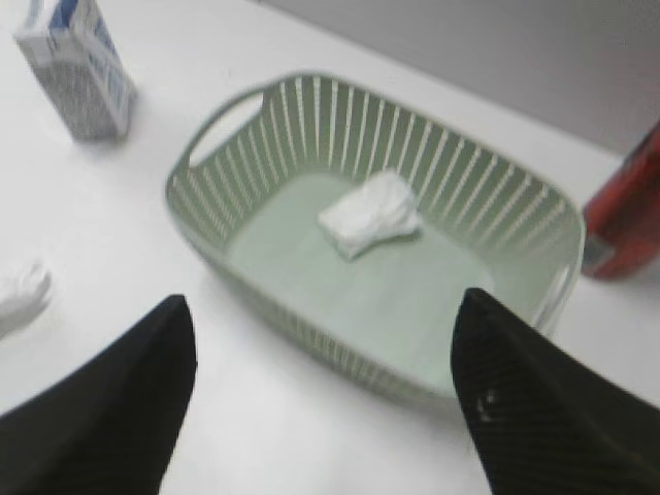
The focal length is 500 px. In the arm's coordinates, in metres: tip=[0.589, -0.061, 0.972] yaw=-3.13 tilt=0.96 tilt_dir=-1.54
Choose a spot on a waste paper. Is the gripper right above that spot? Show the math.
Waste paper: at (369, 211)
Spot straight below the gripper: (331, 443)
Offset right in the image ≈ 0.028 m
Offset up in the image ≈ 0.139 m
Image right, in the arm's axes = (cos(yaw), sin(yaw)) = (cos(-3.13), sin(-3.13)) = (-1.000, -0.012)
Image up, in the arm's axes = (-sin(yaw), cos(yaw)) = (0.012, -1.000)
Move = offset right × image right + offset up × image up = 0.028 × (-1.000, -0.012) + 0.139 × (0.012, -1.000) = (-0.026, -0.139) m
Goal = tip + move = (0.589, -0.061) + (-0.026, -0.139) = (0.563, -0.200) m
Distance to move = √((-0.026)² + (-0.139)²) = 0.141 m
Lined up (within 0.02 m)? 0.141 ≥ 0.02, so no
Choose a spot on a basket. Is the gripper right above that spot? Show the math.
Basket: at (537, 233)
Spot straight below the gripper: (331, 443)
Offset right in the image ≈ 0.119 m
Offset up in the image ≈ 0.104 m
Image right, in the arm's axes = (cos(yaw), sin(yaw)) = (cos(-3.13), sin(-3.13)) = (-1.000, -0.012)
Image up, in the arm's axes = (-sin(yaw), cos(yaw)) = (0.012, -1.000)
Move = offset right × image right + offset up × image up = 0.119 × (-1.000, -0.012) + 0.104 × (0.012, -1.000) = (-0.118, -0.105) m
Goal = tip + move = (0.589, -0.061) + (-0.118, -0.105) = (0.471, -0.166) m
Distance to move = √((-0.118)² + (-0.105)²) = 0.158 m
Lined up (within 0.02 m)? 0.158 ≥ 0.02, so no
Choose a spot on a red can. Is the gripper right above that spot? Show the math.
Red can: at (626, 207)
Spot straight below the gripper: (331, 443)
Offset right in the image ≈ 0.171 m
Offset up in the image ≈ 0.117 m
Image right, in the arm's axes = (cos(yaw), sin(yaw)) = (cos(-3.13), sin(-3.13)) = (-1.000, -0.012)
Image up, in the arm's axes = (-sin(yaw), cos(yaw)) = (0.012, -1.000)
Move = offset right × image right + offset up × image up = 0.171 × (-1.000, -0.012) + 0.117 × (0.012, -1.000) = (-0.170, -0.119) m
Goal = tip + move = (0.589, -0.061) + (-0.170, -0.119) = (0.419, -0.180) m
Distance to move = √((-0.170)² + (-0.119)²) = 0.208 m
Lined up (within 0.02 m)? 0.208 ≥ 0.02, so no
